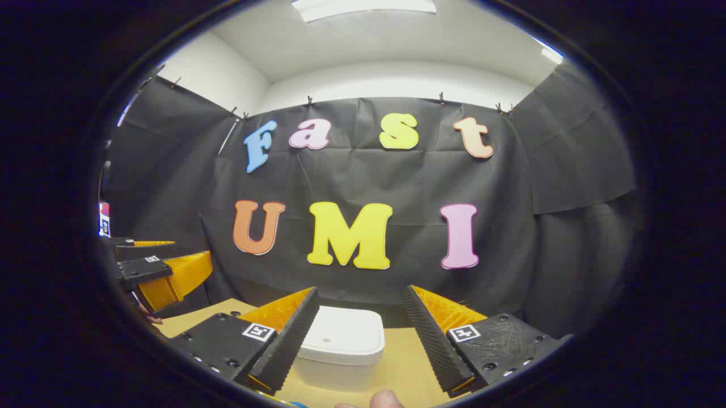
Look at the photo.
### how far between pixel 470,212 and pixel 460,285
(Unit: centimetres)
About 35.8 centimetres apart.

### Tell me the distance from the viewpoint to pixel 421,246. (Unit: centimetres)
Looks like 69.2 centimetres.

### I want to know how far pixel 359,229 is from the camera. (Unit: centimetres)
Maybe 73.8 centimetres.

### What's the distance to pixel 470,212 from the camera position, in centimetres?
It's about 67.3 centimetres away.

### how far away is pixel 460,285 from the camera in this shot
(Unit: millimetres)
I'd estimate 632 millimetres.

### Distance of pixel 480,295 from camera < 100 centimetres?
Yep.

